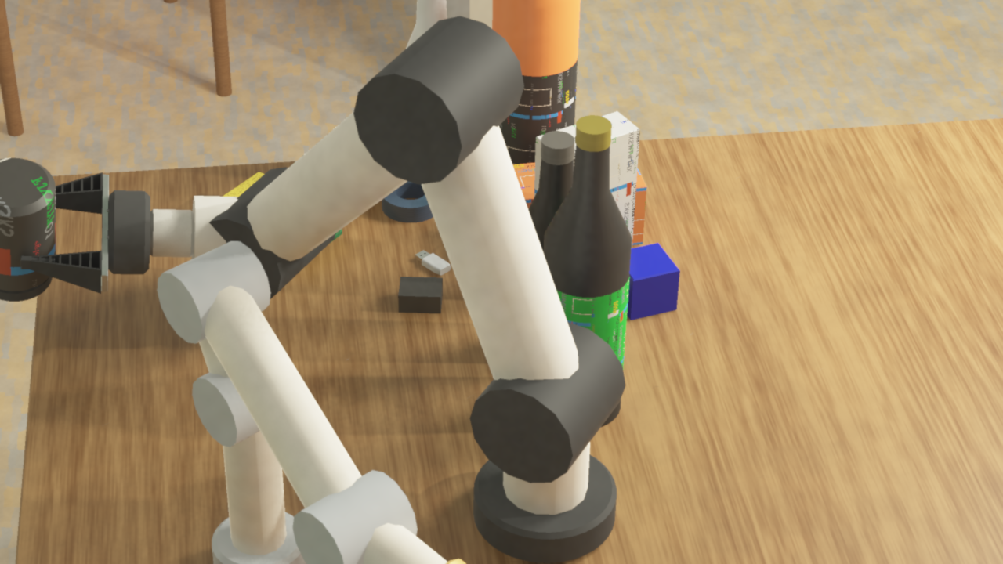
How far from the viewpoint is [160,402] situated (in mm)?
1816

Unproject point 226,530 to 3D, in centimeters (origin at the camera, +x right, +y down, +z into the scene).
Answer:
(-22.6, 20.5, 163.0)

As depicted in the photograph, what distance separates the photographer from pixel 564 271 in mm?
1695

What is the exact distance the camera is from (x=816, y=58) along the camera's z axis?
375.9cm

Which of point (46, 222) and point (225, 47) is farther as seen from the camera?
point (225, 47)

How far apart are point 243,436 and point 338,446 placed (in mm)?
140

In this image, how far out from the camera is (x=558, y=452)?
157.9cm

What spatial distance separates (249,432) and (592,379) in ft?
0.924

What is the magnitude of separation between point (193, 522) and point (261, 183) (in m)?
0.353

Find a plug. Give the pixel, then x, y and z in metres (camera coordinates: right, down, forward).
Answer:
(433,262), at (-0.068, -0.019, 1.984)

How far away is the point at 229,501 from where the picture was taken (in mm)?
1587

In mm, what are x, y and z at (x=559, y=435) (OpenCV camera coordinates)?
(46, 122, 1568)

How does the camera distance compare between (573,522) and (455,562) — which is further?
(573,522)

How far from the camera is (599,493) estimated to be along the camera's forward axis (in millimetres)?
1675

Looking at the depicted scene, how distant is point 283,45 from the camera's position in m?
3.764

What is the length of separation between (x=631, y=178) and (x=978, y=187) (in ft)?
1.449

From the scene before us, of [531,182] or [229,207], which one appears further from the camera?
[531,182]

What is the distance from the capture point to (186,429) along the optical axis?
178.5 cm
